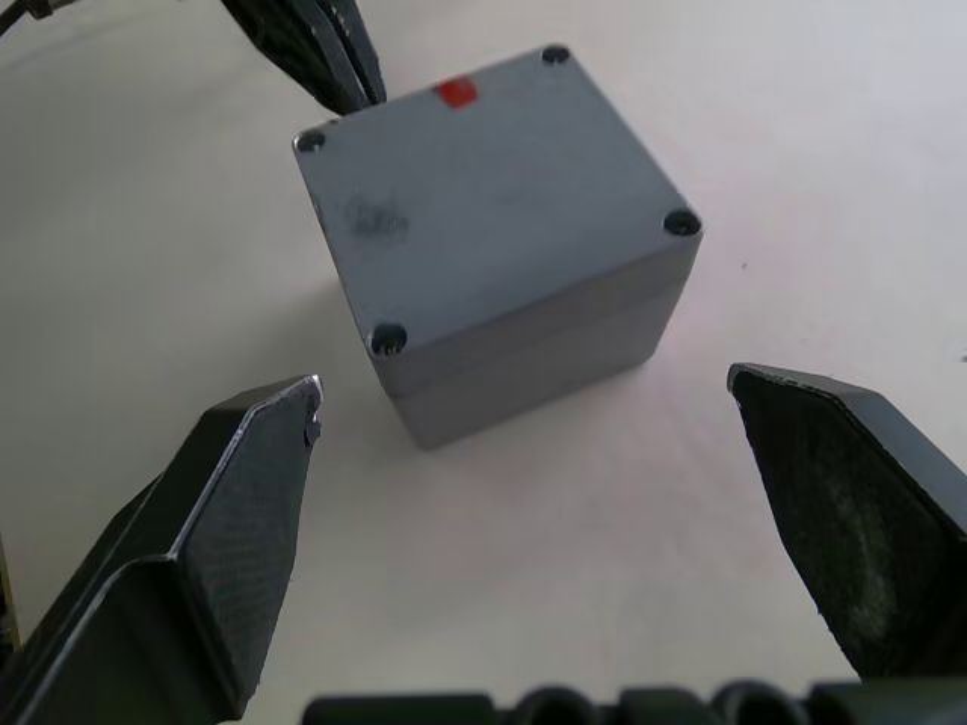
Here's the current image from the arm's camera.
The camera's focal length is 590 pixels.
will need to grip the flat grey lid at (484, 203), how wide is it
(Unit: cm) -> 7.2 centimetres
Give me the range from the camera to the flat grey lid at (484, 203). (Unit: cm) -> 12.8 centimetres
